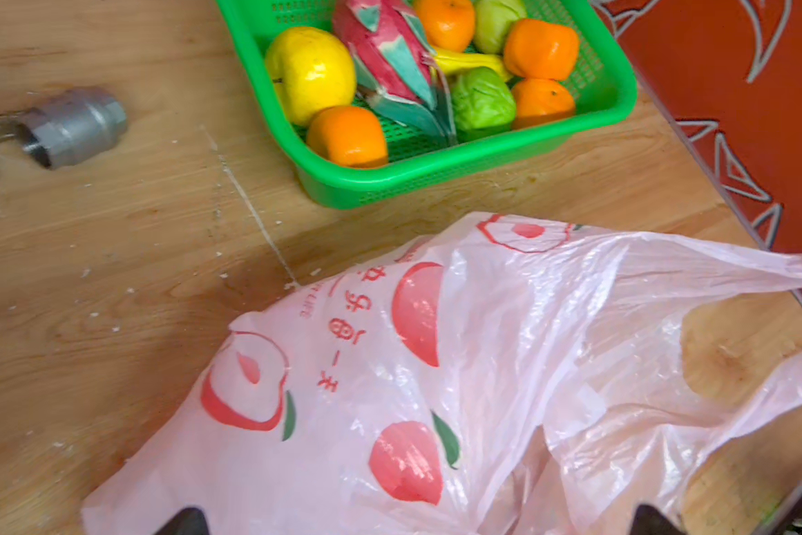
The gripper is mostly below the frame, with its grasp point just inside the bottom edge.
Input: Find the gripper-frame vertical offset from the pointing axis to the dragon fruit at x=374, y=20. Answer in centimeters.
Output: 8.5 cm up
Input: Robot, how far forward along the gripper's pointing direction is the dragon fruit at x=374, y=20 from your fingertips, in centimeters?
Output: 39.3 cm
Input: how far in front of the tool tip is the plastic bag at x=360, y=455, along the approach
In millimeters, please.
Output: 125 mm
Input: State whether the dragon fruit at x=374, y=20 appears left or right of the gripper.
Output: left
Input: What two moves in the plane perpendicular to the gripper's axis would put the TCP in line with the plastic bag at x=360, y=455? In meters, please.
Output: 0.029 m left; 0.117 m down
